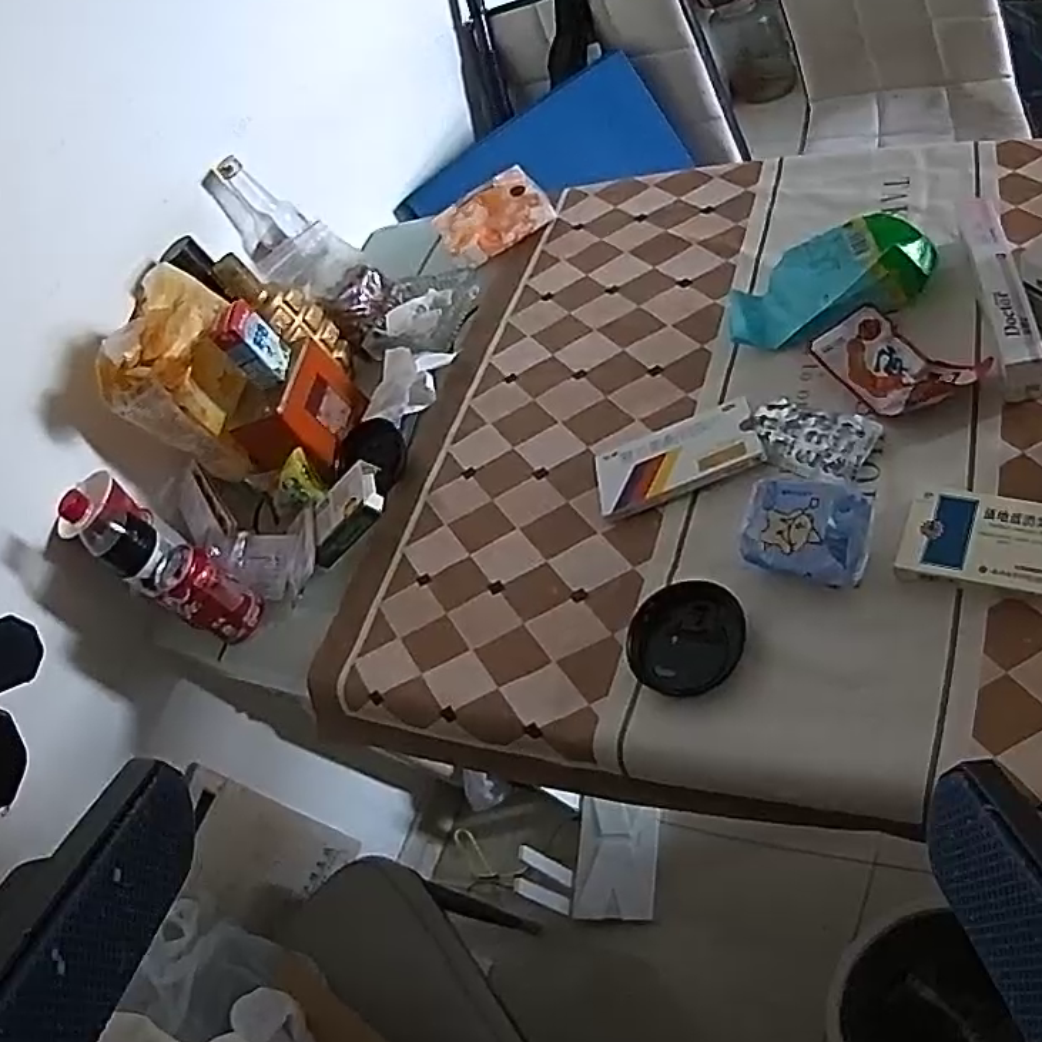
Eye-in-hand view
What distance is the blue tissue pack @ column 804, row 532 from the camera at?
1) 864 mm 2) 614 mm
2
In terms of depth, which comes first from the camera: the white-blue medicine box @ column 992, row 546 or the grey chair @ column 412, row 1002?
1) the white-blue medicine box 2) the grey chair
1
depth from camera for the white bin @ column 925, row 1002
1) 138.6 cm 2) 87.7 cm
2
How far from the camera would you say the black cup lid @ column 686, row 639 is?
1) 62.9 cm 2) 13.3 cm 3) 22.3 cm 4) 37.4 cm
1
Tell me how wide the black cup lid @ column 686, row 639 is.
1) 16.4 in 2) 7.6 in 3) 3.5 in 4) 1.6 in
3
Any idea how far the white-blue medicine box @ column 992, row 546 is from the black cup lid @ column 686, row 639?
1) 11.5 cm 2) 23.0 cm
2
